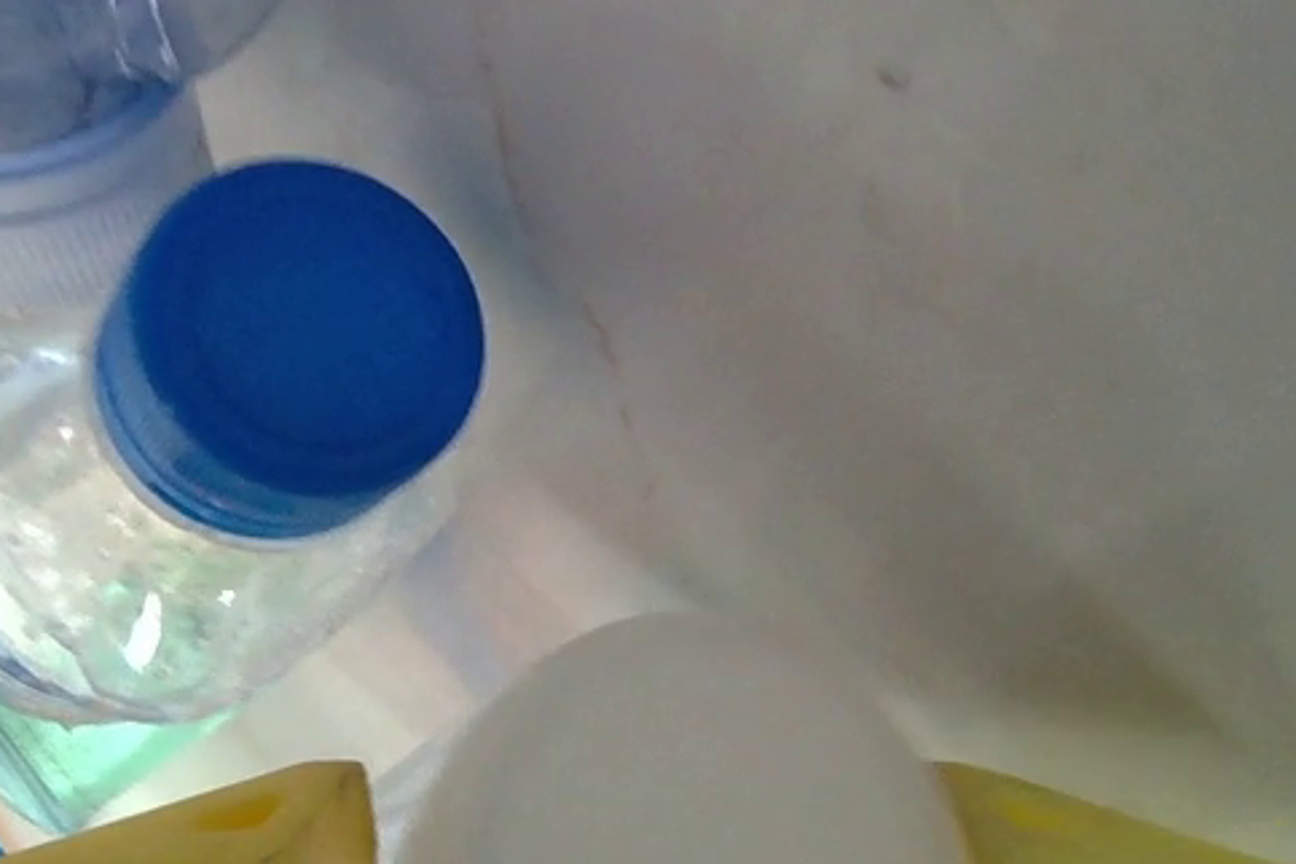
**In this wrist-camera shot, is the blue cap seen at (293,344) to the right or the left of the white cap seen at (36,226)?**
right

**Is the blue cap seen at (293,344) narrow enough for a parallel gripper with a 6 centimetres stroke?**
Yes.

**Which way in the image, up or down, should the robot move the bottle seen at (167,492) to put it at the white cap seen at (36,226)?**
up

**In this photo, would you say the blue cap seen at (293,344) is down or up from the bottle seen at (167,492)?**
up

**which way would the bottle seen at (167,492) have to go, left or right, to be in the middle of the frame horizontally?**
right

